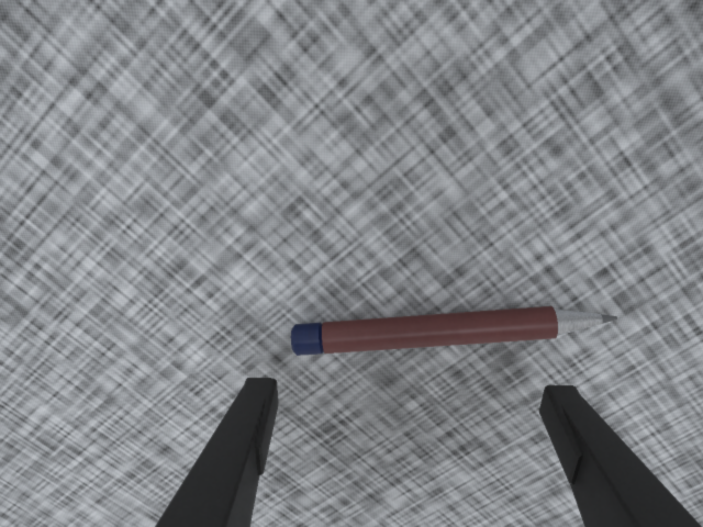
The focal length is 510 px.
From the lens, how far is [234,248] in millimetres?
150

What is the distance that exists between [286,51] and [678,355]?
0.148m

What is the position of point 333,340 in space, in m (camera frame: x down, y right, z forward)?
(0.023, -0.005, 0.152)

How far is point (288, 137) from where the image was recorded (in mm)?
135

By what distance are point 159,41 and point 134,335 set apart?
0.090m

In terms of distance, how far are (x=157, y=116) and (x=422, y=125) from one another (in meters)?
0.069

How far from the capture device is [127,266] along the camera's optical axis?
154 mm

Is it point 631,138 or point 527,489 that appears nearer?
point 631,138

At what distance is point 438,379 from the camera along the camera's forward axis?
0.169 metres

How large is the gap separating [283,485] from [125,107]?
14.3 cm

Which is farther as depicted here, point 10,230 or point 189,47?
point 10,230

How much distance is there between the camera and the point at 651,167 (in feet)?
0.444

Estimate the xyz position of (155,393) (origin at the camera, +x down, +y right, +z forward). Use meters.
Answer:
(0.045, -0.067, 0.176)

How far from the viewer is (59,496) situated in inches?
7.93

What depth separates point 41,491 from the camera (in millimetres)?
200

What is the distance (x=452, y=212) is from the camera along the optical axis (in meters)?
0.143
